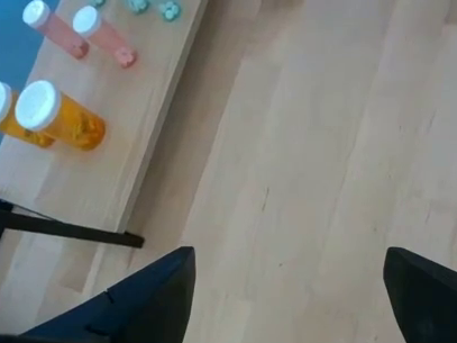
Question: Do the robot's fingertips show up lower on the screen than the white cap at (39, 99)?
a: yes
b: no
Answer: a

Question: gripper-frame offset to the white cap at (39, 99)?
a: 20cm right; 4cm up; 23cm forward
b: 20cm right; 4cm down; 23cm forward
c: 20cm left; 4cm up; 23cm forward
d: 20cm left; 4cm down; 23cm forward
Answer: c

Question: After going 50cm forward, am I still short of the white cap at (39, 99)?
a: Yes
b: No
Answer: b

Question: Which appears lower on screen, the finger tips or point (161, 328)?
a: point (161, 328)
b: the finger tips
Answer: a

